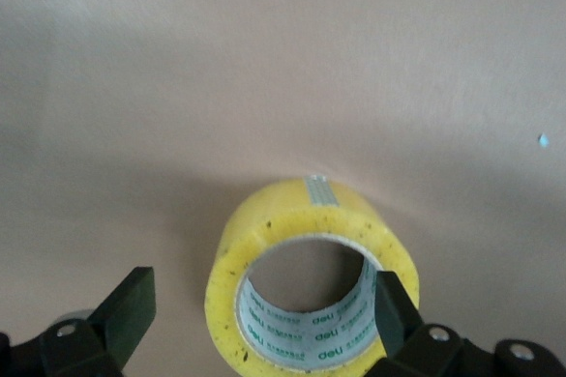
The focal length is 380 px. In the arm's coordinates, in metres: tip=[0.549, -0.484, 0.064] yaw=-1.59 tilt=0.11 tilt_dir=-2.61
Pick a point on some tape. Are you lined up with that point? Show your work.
Tape: pixel (311, 290)
Spot straight below the gripper: (266, 233)
Gap right in the picture ≈ 0.027 m
Gap up in the picture ≈ -0.039 m
Picture right, in the arm's axes = (cos(yaw), sin(yaw)) = (cos(-1.59), sin(-1.59)) = (-0.019, -1.000)
Picture up, in the arm's axes = (-sin(yaw), cos(yaw)) = (1.000, -0.019)
Move = gap right · picture right + gap up · picture up = 0.027 · (-0.019, -1.000) + (-0.039) · (1.000, -0.019) = (-0.040, -0.026) m
Goal = tip + move = (0.549, -0.484) + (-0.040, -0.026) = (0.509, -0.510) m
Length of the move = √((-0.040)² + (-0.026)²) = 0.048 m
Lined up (within 0.02 m)? 0.048 ≥ 0.02, so no
